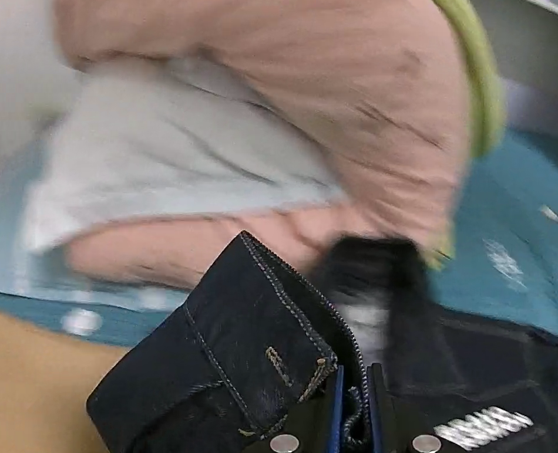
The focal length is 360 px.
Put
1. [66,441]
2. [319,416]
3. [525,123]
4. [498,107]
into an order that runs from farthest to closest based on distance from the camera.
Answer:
1. [525,123]
2. [498,107]
3. [66,441]
4. [319,416]

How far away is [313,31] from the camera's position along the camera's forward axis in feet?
0.89

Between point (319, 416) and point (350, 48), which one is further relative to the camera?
point (350, 48)

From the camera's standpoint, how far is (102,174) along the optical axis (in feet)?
1.06

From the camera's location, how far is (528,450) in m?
0.22

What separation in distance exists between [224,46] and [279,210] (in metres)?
0.17

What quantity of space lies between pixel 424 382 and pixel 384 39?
0.31 m

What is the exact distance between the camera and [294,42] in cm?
28.0

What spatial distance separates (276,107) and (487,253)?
346 millimetres

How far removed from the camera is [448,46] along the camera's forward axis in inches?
11.33

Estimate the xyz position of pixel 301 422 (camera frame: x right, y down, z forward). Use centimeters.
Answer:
(0.4, 4.9, 8.2)

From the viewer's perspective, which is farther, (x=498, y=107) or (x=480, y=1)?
(x=480, y=1)

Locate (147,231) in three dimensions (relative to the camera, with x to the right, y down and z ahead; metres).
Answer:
(-0.132, 0.001, 0.345)

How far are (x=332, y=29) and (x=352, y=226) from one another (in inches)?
7.31

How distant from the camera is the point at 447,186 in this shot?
1.058 ft

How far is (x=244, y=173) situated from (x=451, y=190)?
20.3 cm

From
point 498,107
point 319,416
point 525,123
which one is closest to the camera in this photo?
point 319,416

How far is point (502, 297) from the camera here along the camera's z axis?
0.39 m

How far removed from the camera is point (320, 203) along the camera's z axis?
354 mm

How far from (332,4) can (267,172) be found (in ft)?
0.55

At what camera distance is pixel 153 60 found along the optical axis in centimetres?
34.0

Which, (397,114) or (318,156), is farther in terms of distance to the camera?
(318,156)

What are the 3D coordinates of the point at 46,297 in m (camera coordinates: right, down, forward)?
(-0.309, 0.075, 0.393)
